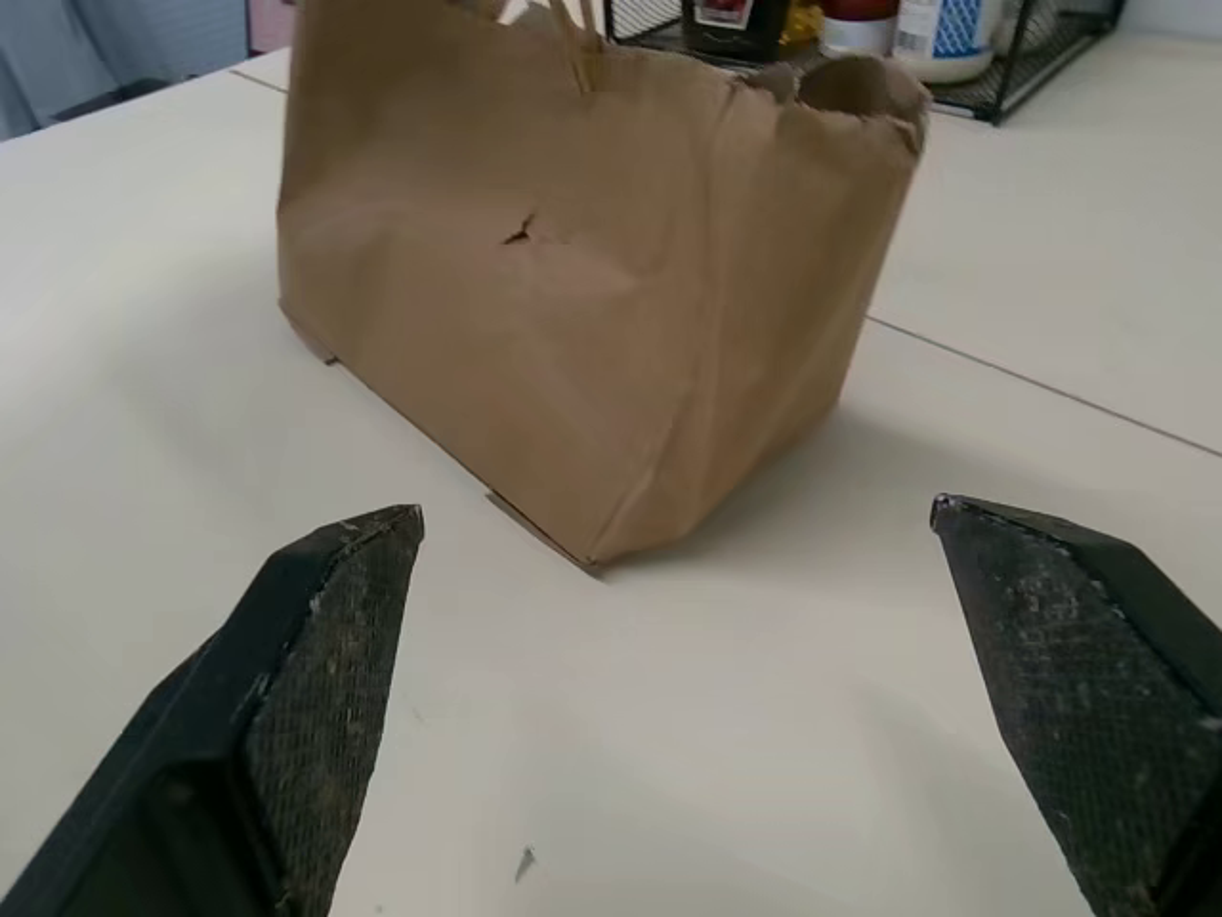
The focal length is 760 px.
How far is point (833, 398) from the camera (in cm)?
24.1
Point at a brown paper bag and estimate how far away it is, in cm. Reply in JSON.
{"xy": [604, 285], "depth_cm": 21.2}
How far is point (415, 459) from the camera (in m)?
0.262
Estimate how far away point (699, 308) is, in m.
0.187
